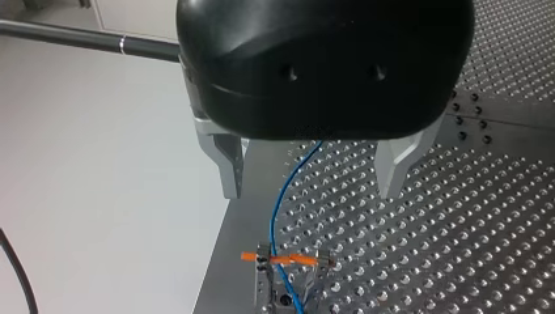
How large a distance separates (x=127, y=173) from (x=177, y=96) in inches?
17.04

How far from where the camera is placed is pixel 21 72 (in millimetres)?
1627

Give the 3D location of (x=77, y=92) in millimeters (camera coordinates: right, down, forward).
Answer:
(-799, -302, 1564)

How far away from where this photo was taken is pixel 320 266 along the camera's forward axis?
0.584 feet

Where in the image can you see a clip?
(282, 259)

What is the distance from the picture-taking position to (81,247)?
107.0cm

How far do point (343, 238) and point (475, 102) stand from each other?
0.313 m

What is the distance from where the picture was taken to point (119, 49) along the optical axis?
2.154ft

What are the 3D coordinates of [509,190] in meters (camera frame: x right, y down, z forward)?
(0.250, 0.023, 0.439)

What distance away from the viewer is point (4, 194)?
118.1cm

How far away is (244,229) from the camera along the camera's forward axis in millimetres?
378

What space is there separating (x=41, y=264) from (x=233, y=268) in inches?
35.67

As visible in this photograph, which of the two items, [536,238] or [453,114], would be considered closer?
[536,238]

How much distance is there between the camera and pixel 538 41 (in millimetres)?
693

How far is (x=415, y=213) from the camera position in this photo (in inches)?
15.99

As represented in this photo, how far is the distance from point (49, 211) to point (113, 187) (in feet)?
0.595

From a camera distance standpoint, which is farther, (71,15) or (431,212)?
(71,15)
